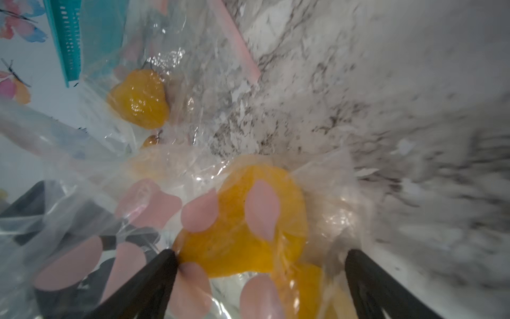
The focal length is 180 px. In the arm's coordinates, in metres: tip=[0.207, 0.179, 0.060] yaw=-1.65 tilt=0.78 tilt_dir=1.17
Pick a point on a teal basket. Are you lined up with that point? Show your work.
Teal basket: pixel (101, 21)
Going straight down, the gripper lands at: (257, 260)
Error right in the image ≈ -0.394 m
Error up in the image ≈ 0.214 m
Image right, in the arm's axes = (cos(yaw), sin(yaw)) = (cos(-1.65), sin(-1.65)) = (-0.079, -0.997)
Image up, in the arm's axes = (-sin(yaw), cos(yaw)) = (0.997, -0.079)
Move = error right × image right + error up × image up = -0.394 × (-0.079, -0.997) + 0.214 × (0.997, -0.079) = (0.244, 0.376) m
Goal = tip + move = (0.207, 0.179) + (0.244, 0.376) = (0.451, 0.555) m
Length of the move = √(0.244² + 0.376²) = 0.448 m
Lined up (within 0.02 m)? 0.448 ≥ 0.02, so no
